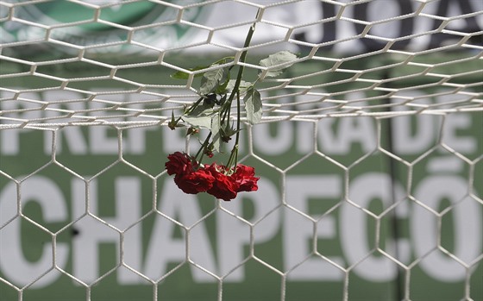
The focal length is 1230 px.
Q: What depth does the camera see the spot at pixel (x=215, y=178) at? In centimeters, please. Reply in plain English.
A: The spot at pixel (x=215, y=178) appears at a camera distance of 205.9 cm.
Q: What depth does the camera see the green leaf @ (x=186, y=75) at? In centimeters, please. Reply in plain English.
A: The green leaf @ (x=186, y=75) appears at a camera distance of 219.8 cm.
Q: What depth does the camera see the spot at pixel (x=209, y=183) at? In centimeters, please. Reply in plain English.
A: The spot at pixel (x=209, y=183) appears at a camera distance of 204.3 cm.
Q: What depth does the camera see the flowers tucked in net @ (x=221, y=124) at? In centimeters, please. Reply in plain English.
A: The flowers tucked in net @ (x=221, y=124) appears at a camera distance of 214.5 cm.
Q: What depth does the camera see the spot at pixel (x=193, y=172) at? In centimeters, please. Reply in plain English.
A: The spot at pixel (x=193, y=172) appears at a camera distance of 206.5 cm.
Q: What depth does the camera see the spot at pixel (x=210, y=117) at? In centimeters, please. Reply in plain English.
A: The spot at pixel (x=210, y=117) appears at a camera distance of 214.3 cm.
